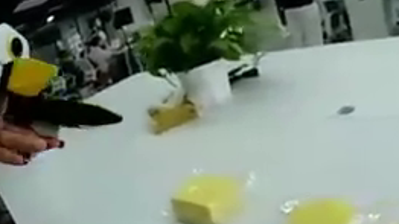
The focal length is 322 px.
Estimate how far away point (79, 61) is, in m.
5.91
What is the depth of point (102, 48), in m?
5.97
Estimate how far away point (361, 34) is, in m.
3.14
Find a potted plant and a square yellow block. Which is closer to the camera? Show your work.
Potted plant: at (206, 48), depth ≈ 90.0 cm
Square yellow block: at (206, 199), depth ≈ 44.8 cm
Compare the depths: 44.8 < 90.0
Answer: square yellow block
